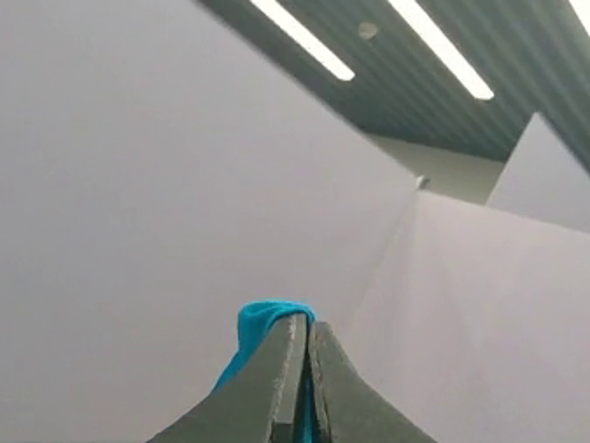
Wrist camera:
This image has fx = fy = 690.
Tell me how far into the scene the surface at (526, 32) sits, measured from the camera.
[A] 130.4 inches
[B] 191.0 inches
=> [A] 130.4 inches
Is the surface at (291, 438) out past 2 inches from the camera?
[A] No
[B] Yes
=> [B] Yes
What's the distance to the surface at (198, 314) from the camera position?
[A] 10.4 inches
[B] 25.4 inches
[C] 16.2 inches
[D] 39.8 inches
=> [D] 39.8 inches
